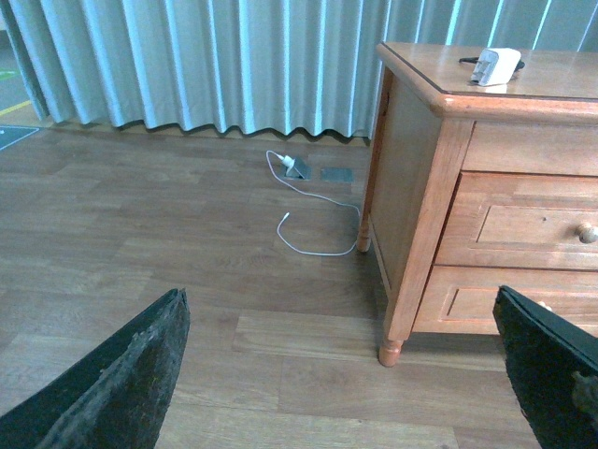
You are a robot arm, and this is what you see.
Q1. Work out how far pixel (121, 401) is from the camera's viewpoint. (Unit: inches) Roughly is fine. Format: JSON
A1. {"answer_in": 3}

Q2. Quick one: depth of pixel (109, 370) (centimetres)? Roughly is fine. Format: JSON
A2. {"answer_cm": 7}

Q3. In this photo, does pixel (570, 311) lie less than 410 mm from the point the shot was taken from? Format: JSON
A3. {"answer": false}

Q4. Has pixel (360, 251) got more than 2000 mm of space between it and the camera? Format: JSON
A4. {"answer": false}

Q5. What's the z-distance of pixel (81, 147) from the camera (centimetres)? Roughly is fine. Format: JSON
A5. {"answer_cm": 154}

